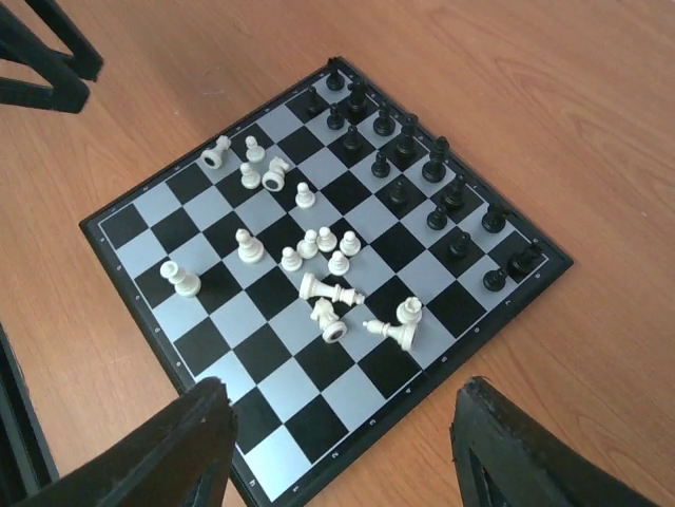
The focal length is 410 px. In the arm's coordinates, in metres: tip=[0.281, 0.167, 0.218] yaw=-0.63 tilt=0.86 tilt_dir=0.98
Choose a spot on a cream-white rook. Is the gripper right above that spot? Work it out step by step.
Cream-white rook: at (186, 282)
Spot straight below the gripper: (356, 419)
Error right in the picture ≈ -0.123 m
Error up in the picture ≈ 0.091 m
Picture right, in the arm's axes = (cos(yaw), sin(yaw)) = (cos(-0.63), sin(-0.63)) = (0.808, -0.589)
Picture up, in the arm's axes = (-sin(yaw), cos(yaw)) = (0.589, 0.808)
Move = error right × picture right + error up × picture up = -0.123 × (0.808, -0.589) + 0.091 × (0.589, 0.808) = (-0.046, 0.146) m
Target = tip + move = (0.281, 0.167) + (-0.046, 0.146) = (0.235, 0.313) m
Distance to move = √((-0.046)² + 0.146²) = 0.153 m
Lined up (within 0.02 m)? 0.153 ≥ 0.02, so no
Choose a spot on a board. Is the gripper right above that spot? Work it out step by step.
Board: at (314, 401)
Spot straight below the gripper: (356, 419)
Error right in the picture ≈ -0.028 m
Error up in the picture ≈ 0.011 m
Picture right, in the arm's axes = (cos(yaw), sin(yaw)) = (cos(-0.63), sin(-0.63)) = (0.808, -0.589)
Picture up, in the arm's axes = (-sin(yaw), cos(yaw)) = (0.589, 0.808)
Move = error right × picture right + error up × picture up = -0.028 × (0.808, -0.589) + 0.011 × (0.589, 0.808) = (-0.016, 0.025) m
Target = tip + move = (0.281, 0.167) + (-0.016, 0.025) = (0.265, 0.192) m
Distance to move = √((-0.016)² + 0.025²) = 0.030 m
Lined up (within 0.02 m)? 0.030 ≥ 0.02, so no
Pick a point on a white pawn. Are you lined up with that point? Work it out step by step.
White pawn: at (251, 250)
Spot straight below the gripper: (356, 419)
Error right in the picture ≈ -0.078 m
Error up in the picture ≈ 0.117 m
Picture right, in the arm's axes = (cos(yaw), sin(yaw)) = (cos(-0.63), sin(-0.63)) = (0.808, -0.589)
Picture up, in the arm's axes = (-sin(yaw), cos(yaw)) = (0.589, 0.808)
Move = error right × picture right + error up × picture up = -0.078 × (0.808, -0.589) + 0.117 × (0.589, 0.808) = (0.006, 0.140) m
Target = tip + move = (0.281, 0.167) + (0.006, 0.140) = (0.287, 0.307) m
Distance to move = √(0.006² + 0.140²) = 0.140 m
Lined up (within 0.02 m)? 0.140 ≥ 0.02, so no
